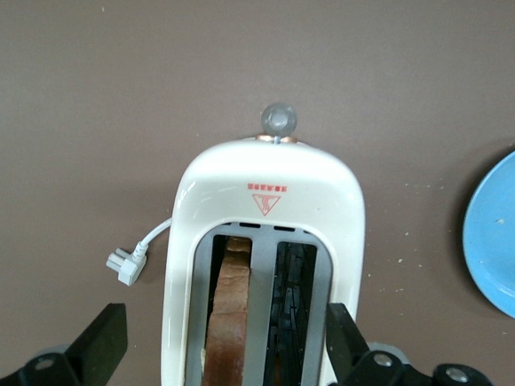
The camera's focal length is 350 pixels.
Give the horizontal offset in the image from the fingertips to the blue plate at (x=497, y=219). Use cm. right 26.9 cm
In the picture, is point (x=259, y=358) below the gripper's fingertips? yes
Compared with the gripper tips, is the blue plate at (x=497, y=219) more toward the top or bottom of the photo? top
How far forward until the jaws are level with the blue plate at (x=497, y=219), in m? about 0.192 m
